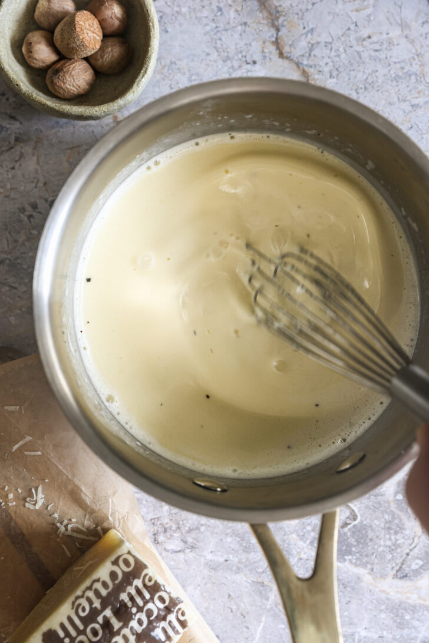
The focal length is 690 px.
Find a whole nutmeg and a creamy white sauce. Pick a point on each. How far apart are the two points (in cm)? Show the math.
Whole nutmeg: pixel (78, 35), depth ≈ 35.0 cm
Creamy white sauce: pixel (206, 308), depth ≈ 37.1 cm
Difference in the image plane ≈ 15.3 cm
Depth difference = 37.1 − 35.0 = 2.1 cm
Straight-line distance = √(difference in the image plane² + depth difference²) = √(15.3² + 2.1²) = 15.4 cm
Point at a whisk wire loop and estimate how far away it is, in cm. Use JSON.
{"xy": [323, 317], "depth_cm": 36.7}
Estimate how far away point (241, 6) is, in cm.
38.9
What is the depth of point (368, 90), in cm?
38.8
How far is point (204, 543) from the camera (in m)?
0.39
